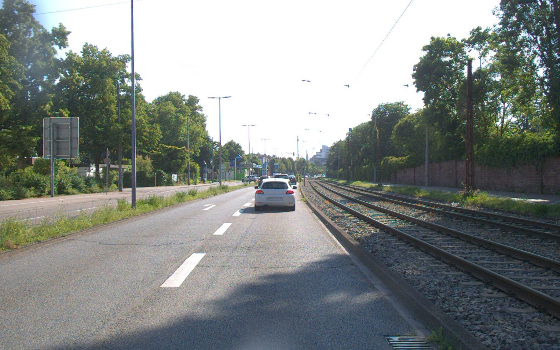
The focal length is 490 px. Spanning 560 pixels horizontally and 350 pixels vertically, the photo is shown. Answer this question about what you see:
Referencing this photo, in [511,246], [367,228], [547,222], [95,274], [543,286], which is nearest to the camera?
[543,286]

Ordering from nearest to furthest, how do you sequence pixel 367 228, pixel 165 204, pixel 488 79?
pixel 367 228
pixel 165 204
pixel 488 79

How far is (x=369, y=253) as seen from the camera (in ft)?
29.6

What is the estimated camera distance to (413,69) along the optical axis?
42571 mm

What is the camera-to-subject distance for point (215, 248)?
10.4 meters

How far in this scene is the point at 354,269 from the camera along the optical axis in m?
8.27

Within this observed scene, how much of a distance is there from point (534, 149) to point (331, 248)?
2203 cm

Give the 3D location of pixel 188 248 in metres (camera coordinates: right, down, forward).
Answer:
(-1.96, 1.51, 10.62)

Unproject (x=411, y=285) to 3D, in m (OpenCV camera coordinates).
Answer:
(1.71, 1.37, 6.44)

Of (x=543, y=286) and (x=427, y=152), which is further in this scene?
(x=427, y=152)

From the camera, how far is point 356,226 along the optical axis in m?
14.5

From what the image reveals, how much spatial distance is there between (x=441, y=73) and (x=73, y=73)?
33.1 meters

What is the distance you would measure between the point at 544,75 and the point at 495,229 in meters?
16.7

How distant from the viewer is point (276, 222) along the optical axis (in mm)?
16344

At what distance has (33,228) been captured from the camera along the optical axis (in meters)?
11.1

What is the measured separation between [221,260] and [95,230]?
19.1 feet

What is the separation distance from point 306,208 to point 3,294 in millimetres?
19014

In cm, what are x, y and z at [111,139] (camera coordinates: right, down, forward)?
(-1666, -334, 4902)

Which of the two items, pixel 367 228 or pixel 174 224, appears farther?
pixel 174 224

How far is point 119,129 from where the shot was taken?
163ft

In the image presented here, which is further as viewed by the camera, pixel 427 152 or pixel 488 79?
pixel 427 152

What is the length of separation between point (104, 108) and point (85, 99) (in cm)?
208

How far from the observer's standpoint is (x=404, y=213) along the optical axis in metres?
19.2
